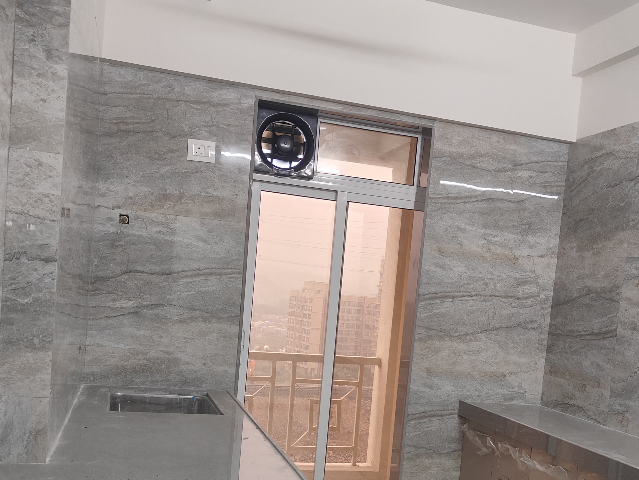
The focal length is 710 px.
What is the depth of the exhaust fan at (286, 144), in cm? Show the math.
Endpoints: (274, 103), (275, 175)
Actual size ≈ 34.3 cm
Size in pixels = √((275 − 274)² + (175 − 103)²) = 72 px
Depth = focal length × actual size ÷ size in pixels = 710 × 34.3 ÷ 72 = 338.2 cm
